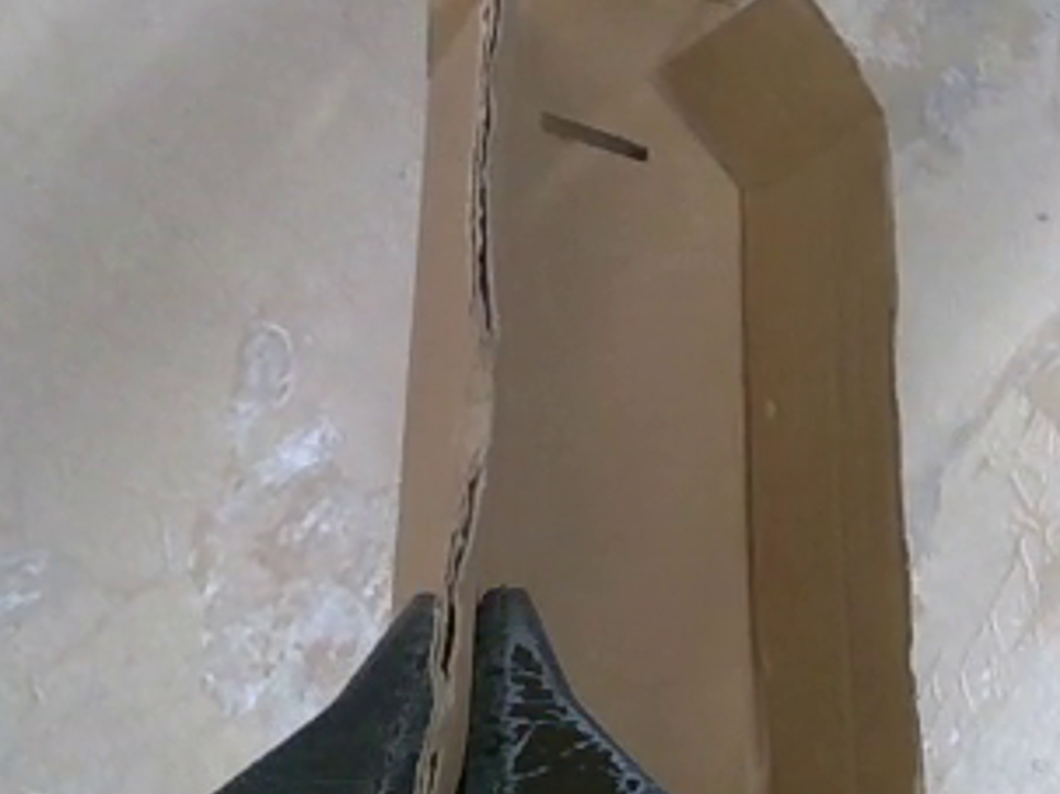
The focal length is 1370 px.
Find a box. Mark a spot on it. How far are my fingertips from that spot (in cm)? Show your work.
Where the fingertips would meet: at (470, 626), depth ≈ 14.8 cm
Box: at (648, 400), depth ≈ 31.3 cm
Ahead = object depth − fingertip depth = 31.3 − 14.8 = 16.5 cm
Right of the fingertips ≈ 3.2 cm
Down from the fingertips ≈ -2.4 cm
Straight-line distance = √(ahead² + right² + down²) = √(16.5² + 3.2² + (-2.4)²) = 17.0 cm
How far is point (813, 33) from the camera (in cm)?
30.8
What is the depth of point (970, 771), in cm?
30.3
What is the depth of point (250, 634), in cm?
30.0
